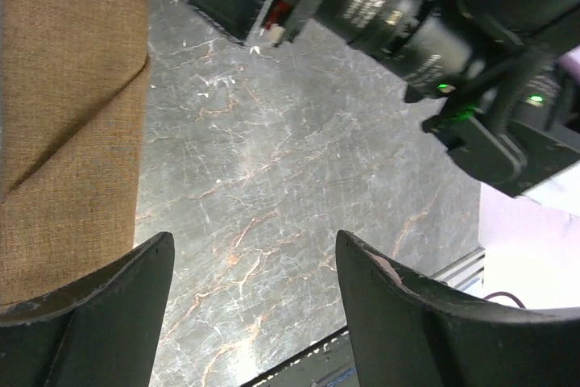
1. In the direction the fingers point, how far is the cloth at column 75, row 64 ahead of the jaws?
Approx. 4.6 in.
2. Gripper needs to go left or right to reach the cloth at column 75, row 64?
Left.
